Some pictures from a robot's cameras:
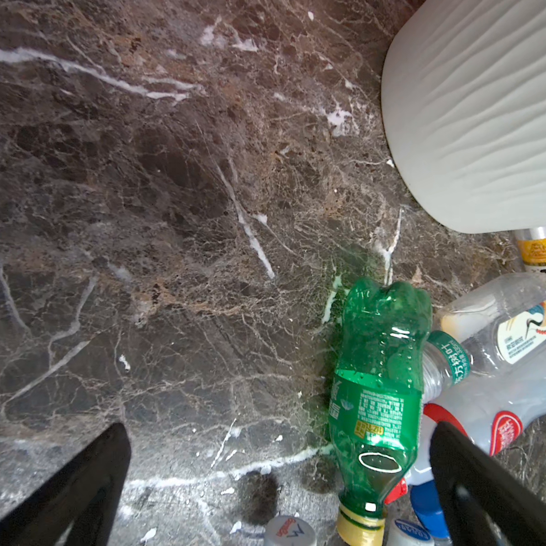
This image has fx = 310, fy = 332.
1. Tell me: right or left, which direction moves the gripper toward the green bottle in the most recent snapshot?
right
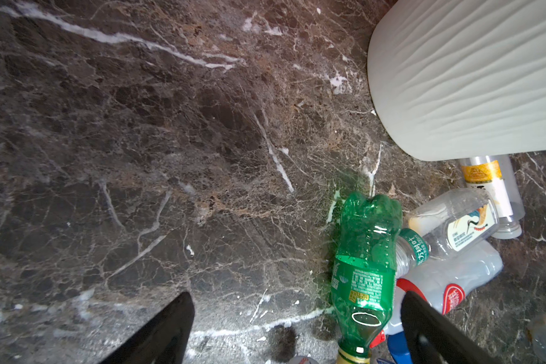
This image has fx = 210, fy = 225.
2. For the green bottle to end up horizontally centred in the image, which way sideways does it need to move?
left
